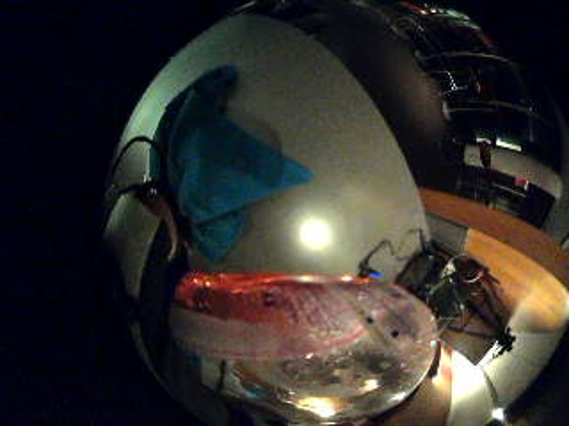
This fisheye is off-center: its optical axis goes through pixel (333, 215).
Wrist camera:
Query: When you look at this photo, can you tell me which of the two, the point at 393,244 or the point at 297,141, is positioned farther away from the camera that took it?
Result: point at 393,244
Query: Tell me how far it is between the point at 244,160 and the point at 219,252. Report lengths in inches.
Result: 7.7
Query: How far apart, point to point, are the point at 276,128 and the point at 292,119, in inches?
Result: 1.4
